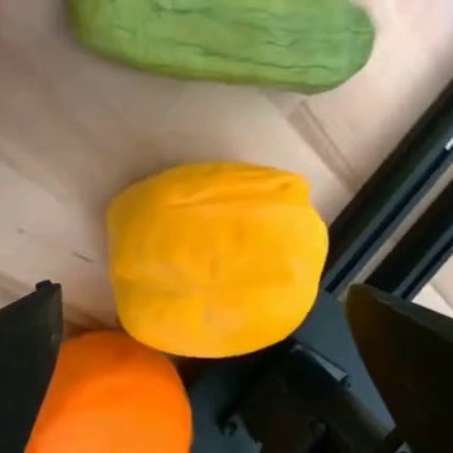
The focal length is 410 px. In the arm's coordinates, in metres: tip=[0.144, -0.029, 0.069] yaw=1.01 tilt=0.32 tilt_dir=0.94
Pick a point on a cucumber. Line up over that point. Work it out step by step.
Cucumber: at (220, 37)
Spot straight below the gripper: (172, 248)
Gap right in the image ≈ 0.021 m
Gap up in the image ≈ 0.068 m
Image right, in the arm's axes = (cos(yaw), sin(yaw)) = (cos(1.01), sin(1.01)) = (0.532, 0.847)
Image up, in the arm's axes = (-sin(yaw), cos(yaw)) = (-0.847, 0.532)
Move = gap right × image right + gap up × image up = 0.021 × (0.532, 0.847) + 0.068 × (-0.847, 0.532) = (-0.046, 0.054) m
New position = tip + move = (0.144, -0.029) + (-0.046, 0.054) = (0.098, 0.025) m
Length of the move = √((-0.046)² + 0.054²) = 0.071 m
Lined up before moving (within 0.02 m)? 0.071 ≥ 0.02, so no
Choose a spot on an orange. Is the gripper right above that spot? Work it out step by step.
Orange: at (113, 397)
Spot straight below the gripper: (172, 248)
Gap right in the image ≈ -0.023 m
Gap up in the image ≈ -0.062 m
Image right, in the arm's axes = (cos(yaw), sin(yaw)) = (cos(1.01), sin(1.01)) = (0.532, 0.847)
Image up, in the arm's axes = (-sin(yaw), cos(yaw)) = (-0.847, 0.532)
Move = gap right × image right + gap up × image up = -0.023 × (0.532, 0.847) + (-0.062) × (-0.847, 0.532) = (0.040, -0.052) m
New position = tip + move = (0.144, -0.029) + (0.040, -0.052) = (0.184, -0.081) m
Length of the move = √(0.040² + (-0.052)²) = 0.066 m
Lined up (within 0.02 m)? 0.066 ≥ 0.02, so no
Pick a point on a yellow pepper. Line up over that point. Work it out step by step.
Yellow pepper: at (217, 257)
Spot straight below the gripper: (172, 248)
Gap right in the image ≈ 0.015 m
Gap up in the image ≈ -0.003 m
Image right, in the arm's axes = (cos(yaw), sin(yaw)) = (cos(1.01), sin(1.01)) = (0.532, 0.847)
Image up, in the arm's axes = (-sin(yaw), cos(yaw)) = (-0.847, 0.532)
Move = gap right × image right + gap up × image up = 0.015 × (0.532, 0.847) + (-0.003) × (-0.847, 0.532) = (0.011, 0.011) m
New position = tip + move = (0.144, -0.029) + (0.011, 0.011) = (0.155, -0.018) m
Length of the move = √(0.011² + 0.011²) = 0.016 m
Lined up before moving (within 0.02 m)? 0.016 < 0.02, so yes
